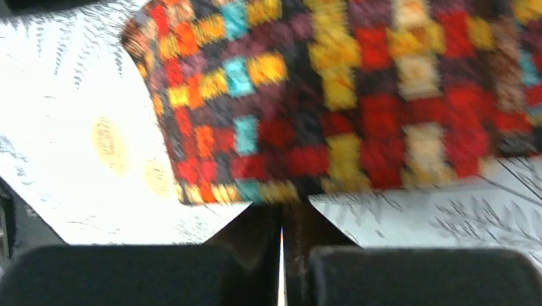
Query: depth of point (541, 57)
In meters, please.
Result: 0.084 m
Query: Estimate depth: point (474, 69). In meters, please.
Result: 0.064 m
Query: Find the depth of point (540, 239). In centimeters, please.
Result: 10.7 cm
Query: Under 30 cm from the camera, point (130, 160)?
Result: Yep
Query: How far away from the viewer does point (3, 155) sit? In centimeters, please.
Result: 31.5 cm
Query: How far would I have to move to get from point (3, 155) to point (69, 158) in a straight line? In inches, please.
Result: 4.2 in
